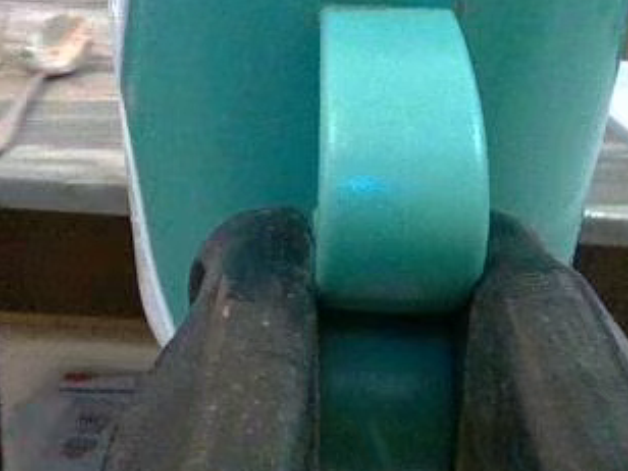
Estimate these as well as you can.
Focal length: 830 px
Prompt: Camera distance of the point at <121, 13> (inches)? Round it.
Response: 4

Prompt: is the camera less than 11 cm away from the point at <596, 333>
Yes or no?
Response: Yes

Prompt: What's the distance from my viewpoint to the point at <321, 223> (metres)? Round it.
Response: 0.08

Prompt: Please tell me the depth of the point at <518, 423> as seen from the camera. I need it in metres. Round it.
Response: 0.06

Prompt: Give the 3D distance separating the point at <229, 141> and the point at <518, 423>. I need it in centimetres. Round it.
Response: 6

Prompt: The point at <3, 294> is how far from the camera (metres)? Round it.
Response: 0.40

